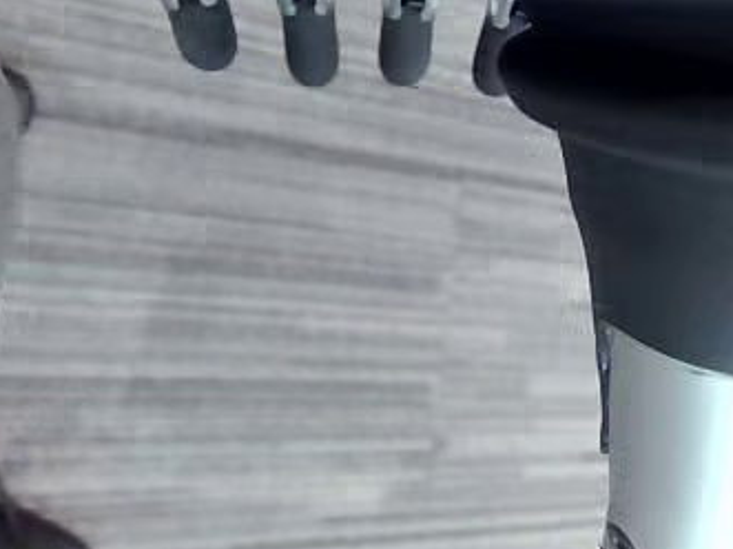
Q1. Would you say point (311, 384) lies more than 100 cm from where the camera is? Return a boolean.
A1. false

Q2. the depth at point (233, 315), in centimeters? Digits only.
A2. 65.9

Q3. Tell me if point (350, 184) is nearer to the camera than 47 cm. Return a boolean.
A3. false

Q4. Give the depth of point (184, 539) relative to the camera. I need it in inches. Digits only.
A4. 26.6

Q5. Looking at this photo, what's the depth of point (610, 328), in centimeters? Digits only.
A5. 10.5

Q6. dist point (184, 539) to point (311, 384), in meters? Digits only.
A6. 0.187

